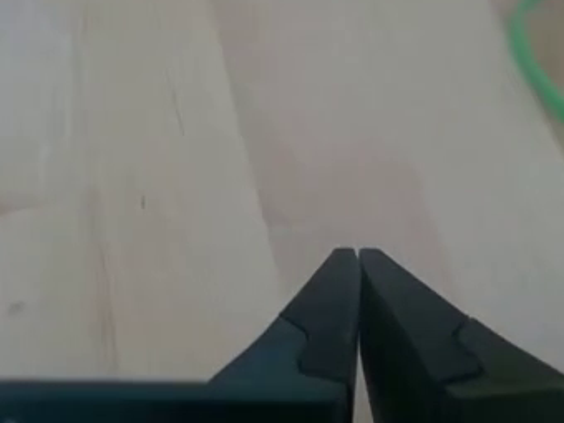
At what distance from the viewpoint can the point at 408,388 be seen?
70mm

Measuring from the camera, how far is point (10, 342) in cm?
14.9

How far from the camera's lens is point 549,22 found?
0.177 meters

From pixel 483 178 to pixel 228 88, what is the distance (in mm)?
84

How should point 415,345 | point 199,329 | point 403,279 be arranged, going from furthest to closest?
point 199,329
point 403,279
point 415,345

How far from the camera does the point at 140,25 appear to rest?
0.183 m

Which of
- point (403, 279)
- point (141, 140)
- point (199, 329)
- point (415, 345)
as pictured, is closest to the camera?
point (415, 345)

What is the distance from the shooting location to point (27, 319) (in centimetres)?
15.1

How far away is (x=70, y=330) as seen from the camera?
0.149 meters

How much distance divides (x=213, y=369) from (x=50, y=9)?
0.133 m

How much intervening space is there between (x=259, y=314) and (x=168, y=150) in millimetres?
57

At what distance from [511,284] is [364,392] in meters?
0.051

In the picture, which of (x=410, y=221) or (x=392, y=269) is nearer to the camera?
(x=392, y=269)

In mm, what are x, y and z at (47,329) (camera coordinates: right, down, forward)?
(-63, 32, 150)

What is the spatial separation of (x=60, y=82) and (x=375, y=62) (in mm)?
102

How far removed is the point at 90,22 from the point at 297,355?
15.8 centimetres

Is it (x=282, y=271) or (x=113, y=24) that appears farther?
(x=113, y=24)

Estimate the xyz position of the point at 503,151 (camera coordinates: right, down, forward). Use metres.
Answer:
(0.067, -0.018, 0.162)

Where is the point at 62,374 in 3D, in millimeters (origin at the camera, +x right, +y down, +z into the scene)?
(-57, 42, 145)

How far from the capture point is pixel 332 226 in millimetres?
156

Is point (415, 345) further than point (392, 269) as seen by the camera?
No

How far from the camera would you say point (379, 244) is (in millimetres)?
154

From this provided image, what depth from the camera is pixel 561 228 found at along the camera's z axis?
0.501 feet
